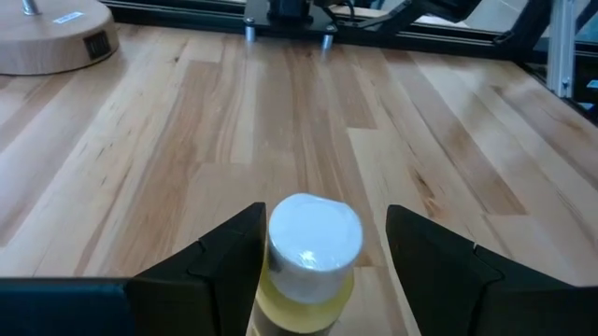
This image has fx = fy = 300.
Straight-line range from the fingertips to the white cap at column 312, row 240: 0.03 m.
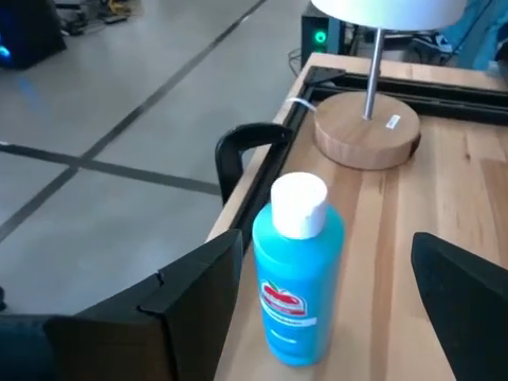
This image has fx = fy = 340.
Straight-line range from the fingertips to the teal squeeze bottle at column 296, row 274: 0.07 m.
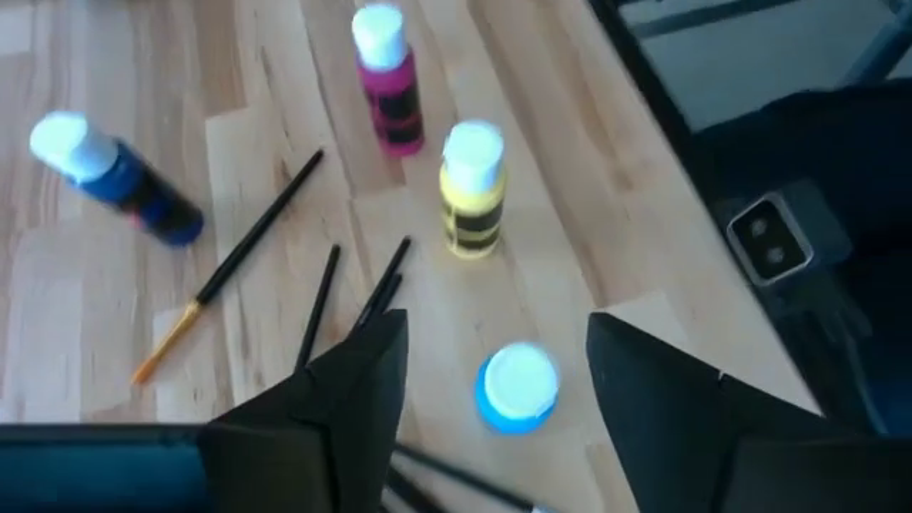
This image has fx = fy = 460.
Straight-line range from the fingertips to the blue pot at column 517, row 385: 0.06 m.
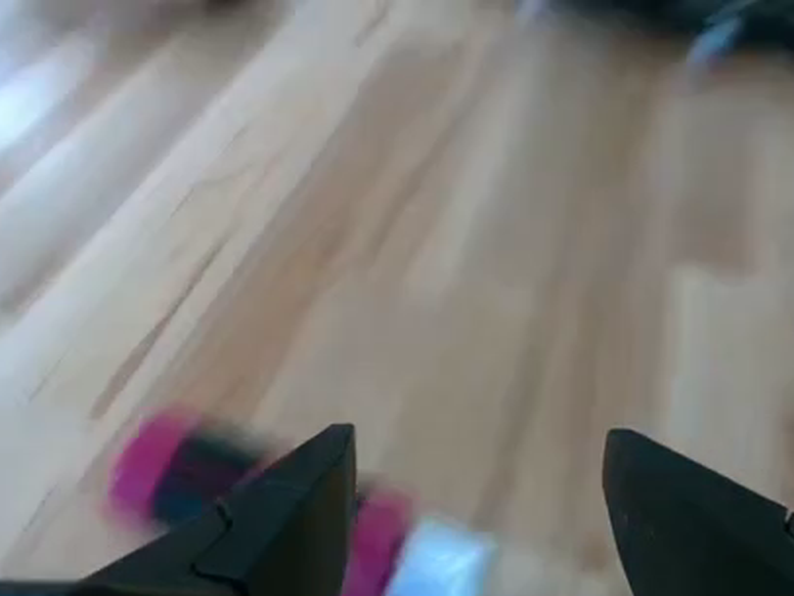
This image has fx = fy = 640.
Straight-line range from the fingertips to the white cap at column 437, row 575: 0.07 m.
